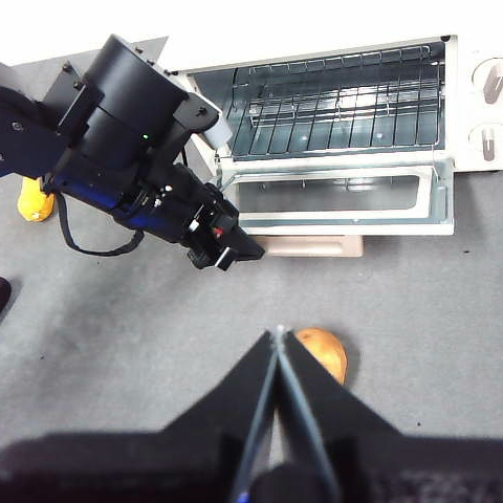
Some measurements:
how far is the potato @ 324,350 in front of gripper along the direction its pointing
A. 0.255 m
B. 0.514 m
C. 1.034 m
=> A
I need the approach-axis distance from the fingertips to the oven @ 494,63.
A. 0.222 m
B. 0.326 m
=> B
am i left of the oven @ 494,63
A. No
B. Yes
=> B
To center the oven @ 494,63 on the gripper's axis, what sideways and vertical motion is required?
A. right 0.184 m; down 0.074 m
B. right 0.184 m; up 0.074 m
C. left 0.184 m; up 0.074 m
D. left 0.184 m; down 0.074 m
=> B
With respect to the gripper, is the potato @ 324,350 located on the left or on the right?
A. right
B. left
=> A
